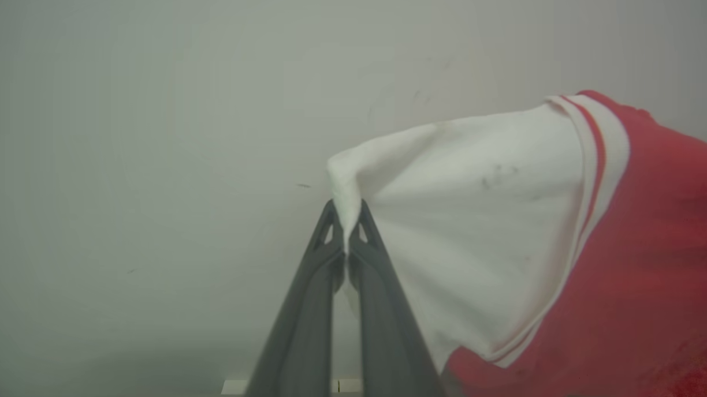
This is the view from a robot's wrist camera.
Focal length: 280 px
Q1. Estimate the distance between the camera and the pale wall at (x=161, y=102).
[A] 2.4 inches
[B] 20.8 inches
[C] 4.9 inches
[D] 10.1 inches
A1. D

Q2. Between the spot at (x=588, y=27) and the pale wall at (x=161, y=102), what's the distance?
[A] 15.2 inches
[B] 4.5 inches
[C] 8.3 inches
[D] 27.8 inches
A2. A

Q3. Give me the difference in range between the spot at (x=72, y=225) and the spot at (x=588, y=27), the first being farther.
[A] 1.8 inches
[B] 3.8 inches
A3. B

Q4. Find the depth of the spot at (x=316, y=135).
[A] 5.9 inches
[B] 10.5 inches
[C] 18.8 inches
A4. B

